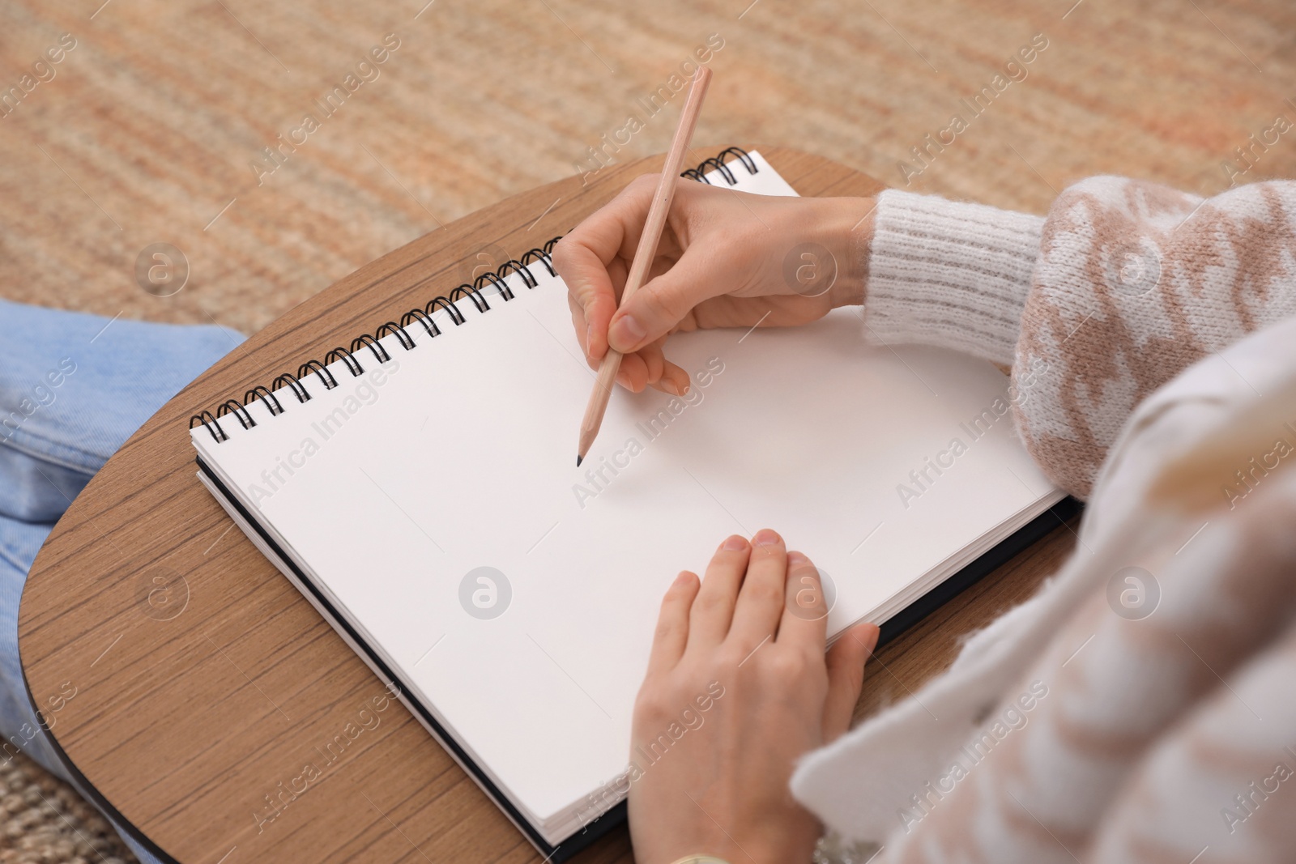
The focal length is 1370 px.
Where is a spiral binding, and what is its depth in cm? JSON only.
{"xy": [423, 321], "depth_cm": 48.6}
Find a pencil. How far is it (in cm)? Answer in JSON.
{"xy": [645, 253], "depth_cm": 47.9}
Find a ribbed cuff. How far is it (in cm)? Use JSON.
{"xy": [949, 274], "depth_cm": 48.6}
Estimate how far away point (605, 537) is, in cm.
43.7
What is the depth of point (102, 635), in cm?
43.5
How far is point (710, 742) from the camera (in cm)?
40.0
